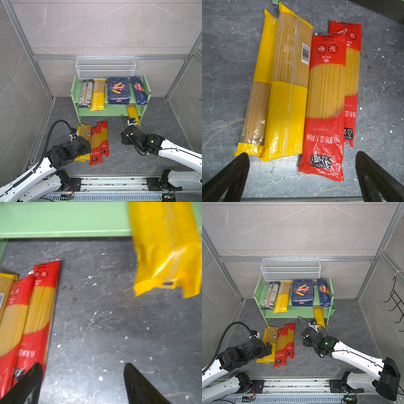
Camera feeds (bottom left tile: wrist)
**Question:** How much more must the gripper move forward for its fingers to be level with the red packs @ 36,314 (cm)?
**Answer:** 16.1 cm

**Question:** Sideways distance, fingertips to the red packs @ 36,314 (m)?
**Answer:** 0.115 m left

